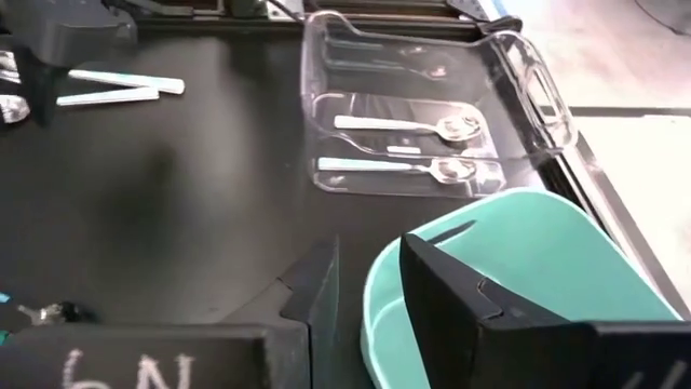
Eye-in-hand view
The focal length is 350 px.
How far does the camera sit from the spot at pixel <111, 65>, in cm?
42.6
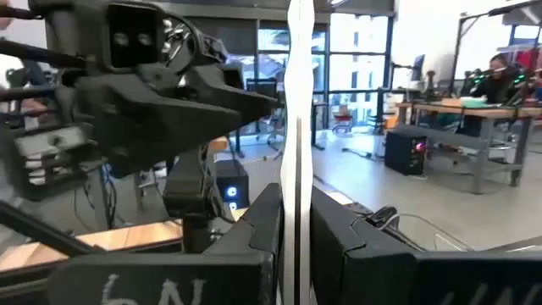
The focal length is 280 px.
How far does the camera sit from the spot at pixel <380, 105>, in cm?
480.9
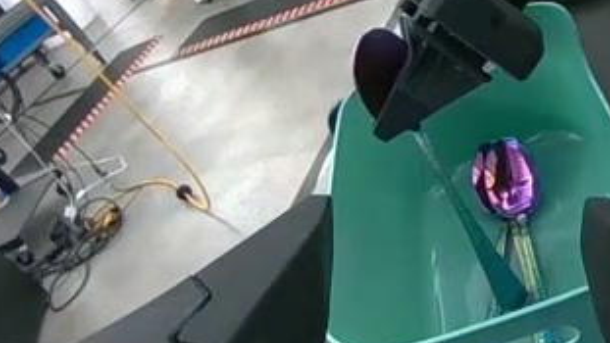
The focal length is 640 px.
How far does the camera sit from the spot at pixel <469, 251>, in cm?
46.9
